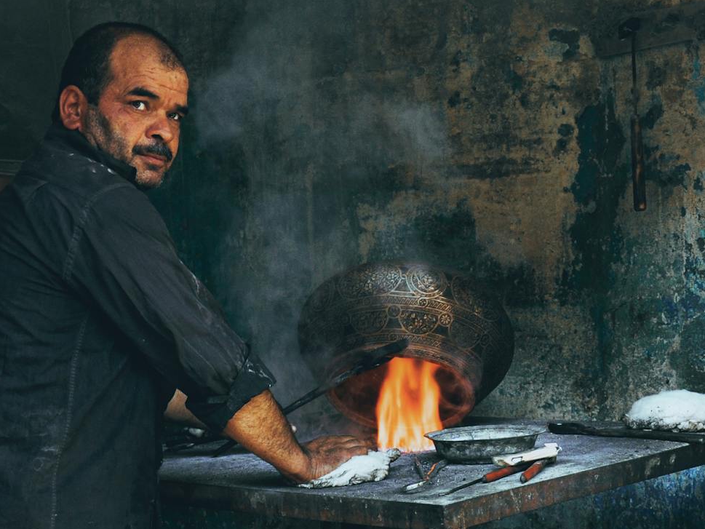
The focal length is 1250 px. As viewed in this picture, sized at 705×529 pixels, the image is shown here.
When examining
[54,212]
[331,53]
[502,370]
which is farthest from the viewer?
[331,53]

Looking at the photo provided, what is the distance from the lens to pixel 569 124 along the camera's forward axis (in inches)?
157

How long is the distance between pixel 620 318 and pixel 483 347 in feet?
1.97

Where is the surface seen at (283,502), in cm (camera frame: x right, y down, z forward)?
(-15, 52, 277)

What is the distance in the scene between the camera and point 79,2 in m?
5.00

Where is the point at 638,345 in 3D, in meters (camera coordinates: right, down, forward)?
(0.86, 0.24, 3.90)

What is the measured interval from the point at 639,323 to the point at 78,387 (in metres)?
1.95

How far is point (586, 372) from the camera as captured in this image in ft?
13.1

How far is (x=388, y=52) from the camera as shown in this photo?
4.32m

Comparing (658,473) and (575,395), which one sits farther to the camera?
(575,395)

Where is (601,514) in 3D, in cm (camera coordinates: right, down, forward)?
(76, 76, 397)

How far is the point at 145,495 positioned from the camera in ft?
8.76

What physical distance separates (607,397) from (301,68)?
157 centimetres

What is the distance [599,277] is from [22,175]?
194 centimetres

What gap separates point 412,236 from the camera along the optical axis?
4.30 m

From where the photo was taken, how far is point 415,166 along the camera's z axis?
4.28 meters

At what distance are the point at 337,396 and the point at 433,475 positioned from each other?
0.90 m

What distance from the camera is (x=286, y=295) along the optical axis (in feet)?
15.0

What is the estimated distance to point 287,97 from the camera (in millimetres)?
4549

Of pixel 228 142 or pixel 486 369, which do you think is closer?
pixel 486 369

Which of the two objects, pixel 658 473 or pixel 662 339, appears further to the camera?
pixel 662 339

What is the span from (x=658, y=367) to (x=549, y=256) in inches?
18.7

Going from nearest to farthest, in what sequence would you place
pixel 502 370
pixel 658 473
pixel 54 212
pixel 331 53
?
pixel 54 212 < pixel 658 473 < pixel 502 370 < pixel 331 53
